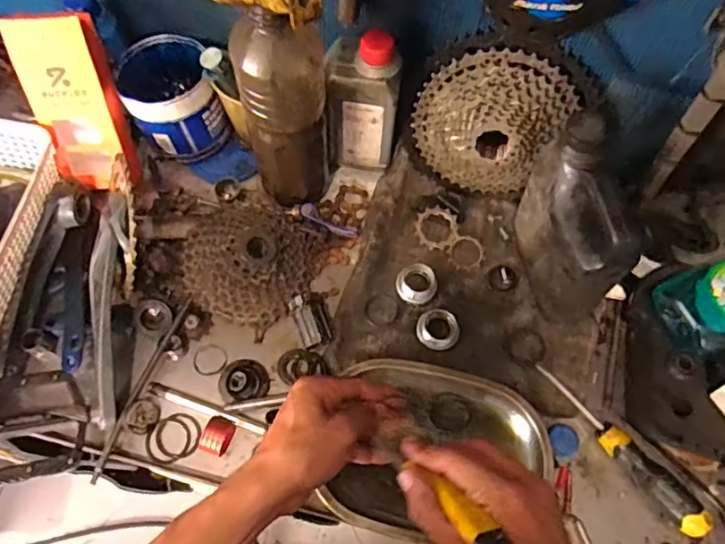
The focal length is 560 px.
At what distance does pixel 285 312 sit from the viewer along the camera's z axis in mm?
584

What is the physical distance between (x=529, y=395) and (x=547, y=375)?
30 millimetres

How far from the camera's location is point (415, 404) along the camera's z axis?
550 mm

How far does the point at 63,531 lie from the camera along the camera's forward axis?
1.284 metres

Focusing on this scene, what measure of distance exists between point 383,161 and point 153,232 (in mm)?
259

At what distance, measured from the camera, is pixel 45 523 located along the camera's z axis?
127.7 cm

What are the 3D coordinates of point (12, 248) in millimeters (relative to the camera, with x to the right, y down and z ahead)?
(-332, -22, 530)

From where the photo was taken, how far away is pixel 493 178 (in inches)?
24.00

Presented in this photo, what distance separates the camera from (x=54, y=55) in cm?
52.9

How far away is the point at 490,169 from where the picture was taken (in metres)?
0.575

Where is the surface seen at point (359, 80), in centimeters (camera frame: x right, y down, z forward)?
(-0.3, -17.7, 51.5)

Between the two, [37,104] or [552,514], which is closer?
[552,514]

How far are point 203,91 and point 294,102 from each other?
0.161 meters

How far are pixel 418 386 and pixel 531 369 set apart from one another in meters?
0.117

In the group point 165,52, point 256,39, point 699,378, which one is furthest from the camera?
point 165,52

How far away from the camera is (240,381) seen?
554 millimetres

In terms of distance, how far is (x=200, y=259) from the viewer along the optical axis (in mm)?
564

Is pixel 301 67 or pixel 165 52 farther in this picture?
pixel 165 52

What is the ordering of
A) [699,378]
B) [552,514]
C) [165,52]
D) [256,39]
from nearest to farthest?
[552,514]
[256,39]
[699,378]
[165,52]

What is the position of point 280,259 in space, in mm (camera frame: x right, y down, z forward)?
(-84, -12, 567)

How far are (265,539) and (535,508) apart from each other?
3.431ft

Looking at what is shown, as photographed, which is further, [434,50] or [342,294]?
[342,294]

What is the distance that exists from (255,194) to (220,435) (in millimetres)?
268
